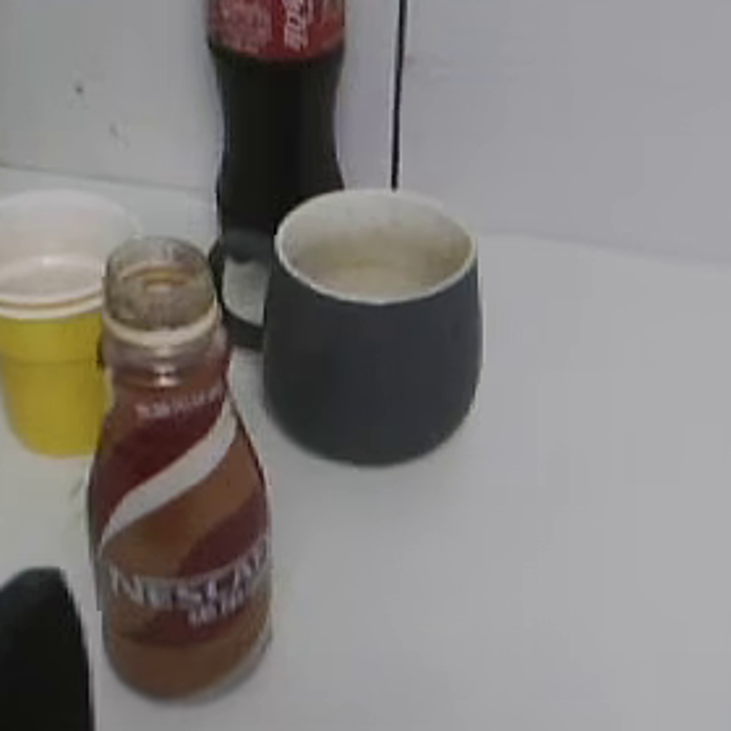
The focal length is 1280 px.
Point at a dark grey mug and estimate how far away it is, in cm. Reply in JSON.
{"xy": [403, 314], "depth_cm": 46.5}
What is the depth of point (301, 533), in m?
0.481
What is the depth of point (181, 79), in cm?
62.0
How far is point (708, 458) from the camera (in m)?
0.526
